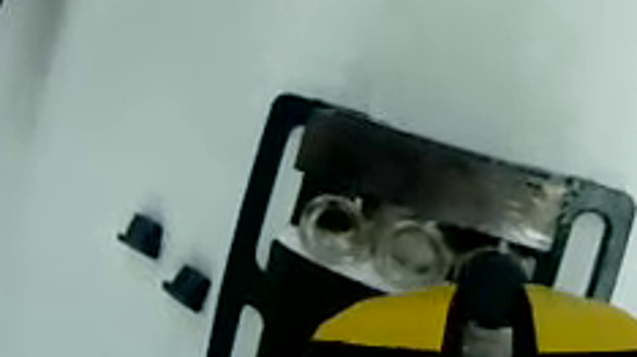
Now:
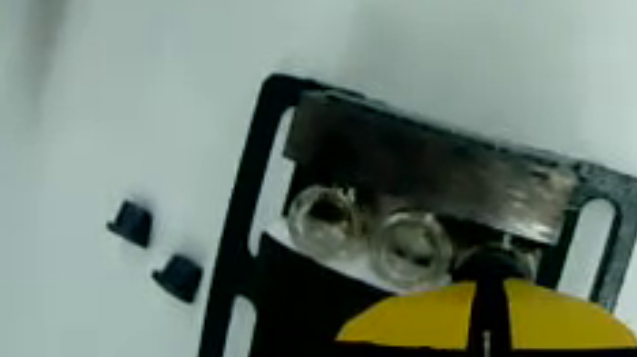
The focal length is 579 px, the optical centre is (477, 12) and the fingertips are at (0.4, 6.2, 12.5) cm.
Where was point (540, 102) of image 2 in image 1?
[531, 118]
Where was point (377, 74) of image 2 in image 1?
[378, 92]
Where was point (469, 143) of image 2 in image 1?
[468, 156]
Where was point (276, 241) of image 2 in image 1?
[286, 247]
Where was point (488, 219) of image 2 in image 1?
[486, 227]
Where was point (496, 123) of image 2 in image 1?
[491, 140]
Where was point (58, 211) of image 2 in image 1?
[64, 222]
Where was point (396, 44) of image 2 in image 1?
[394, 62]
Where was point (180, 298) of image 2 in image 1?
[189, 308]
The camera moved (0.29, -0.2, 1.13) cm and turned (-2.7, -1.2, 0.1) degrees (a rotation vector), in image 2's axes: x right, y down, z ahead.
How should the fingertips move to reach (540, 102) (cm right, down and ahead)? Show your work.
Match in image 1: (531, 118)
Lens distortion: too large to triangulate
Depth by eye ≈ 19.2 cm
Right of the camera = (x - centre x) · depth / focal length = (540 - 477) · 19.2 / 579 = 2.1 cm
Down from the camera = (y - centre y) · depth / focal length = (102 - 12) · 19.2 / 579 = 3.0 cm
From the fingertips = (right, down, depth) - fingertips = (2.1, 3.0, 19.2) - (0.4, 6.2, 12.5) = (1.7, -3.2, 6.7) cm
Would the fingertips close on that exact spot? no
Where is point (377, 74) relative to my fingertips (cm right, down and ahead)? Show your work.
Match in image 1: (378, 92)
Lens distortion: small
Without the rotation = (378, 92) rotated by (2.7, 1.2, -0.1) degrees = (391, 64)
Disparity in x = 391 - 377 = 14 px
Pixels from centre = 391 - 477 = -86 px
Depth = (focal length · move right - pixels from centre · move ahead) / disparity = (579 · 0.29 - (-86) · 1.13) / 14 = (167.91 - (-97.18)) / 14 = 265.09 / 14 = 18.9 cm
Right of the camera = (x - centre x) · depth / focal length = (377 - 477) · 18.9 / 579 = -3.3 cm
Down from the camera = (y - centre y) · depth / focal length = (74 - 12) · 18.9 / 579 = 2.0 cm
From the fingertips = (right, down, depth) - fingertips = (-3.3, 2.0, 18.9) - (0.4, 6.2, 12.5) = (-3.7, -4.2, 6.4) cm
Would the fingertips close on that exact spot? no
